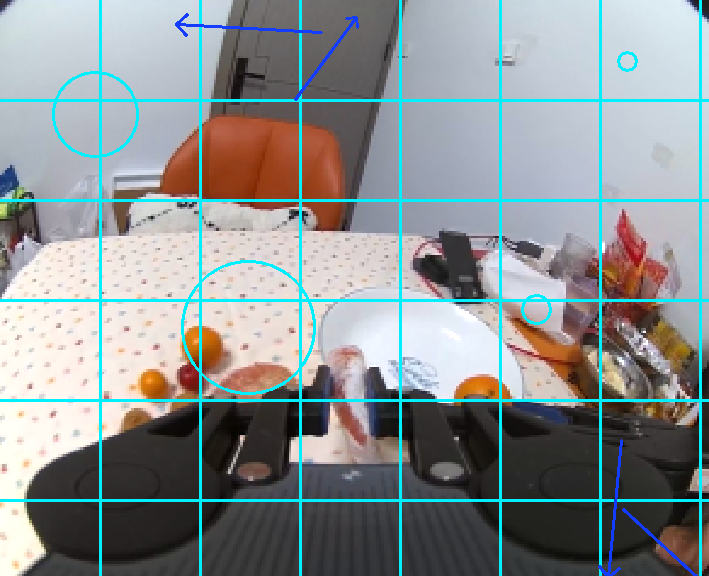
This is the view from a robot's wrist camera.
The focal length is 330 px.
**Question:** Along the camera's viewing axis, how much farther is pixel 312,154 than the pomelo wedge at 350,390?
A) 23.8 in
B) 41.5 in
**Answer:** A

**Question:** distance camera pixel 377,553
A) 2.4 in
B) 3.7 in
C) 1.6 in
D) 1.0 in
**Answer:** C

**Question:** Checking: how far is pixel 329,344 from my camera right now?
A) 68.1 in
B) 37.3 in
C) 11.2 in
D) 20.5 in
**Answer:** C

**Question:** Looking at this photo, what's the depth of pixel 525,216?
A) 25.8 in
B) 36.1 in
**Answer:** B

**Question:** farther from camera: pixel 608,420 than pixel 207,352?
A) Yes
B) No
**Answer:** B

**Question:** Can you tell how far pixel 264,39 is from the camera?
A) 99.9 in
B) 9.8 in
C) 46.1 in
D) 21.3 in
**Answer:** C

